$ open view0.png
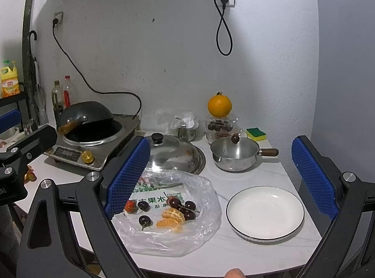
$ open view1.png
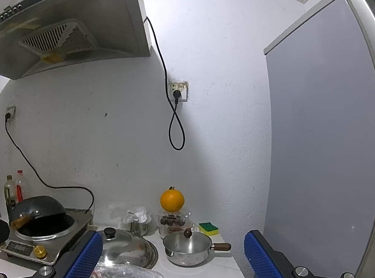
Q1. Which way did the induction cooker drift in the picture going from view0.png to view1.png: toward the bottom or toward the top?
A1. toward the bottom

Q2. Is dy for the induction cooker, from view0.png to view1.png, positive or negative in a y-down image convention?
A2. positive

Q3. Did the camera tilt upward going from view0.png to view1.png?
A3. yes

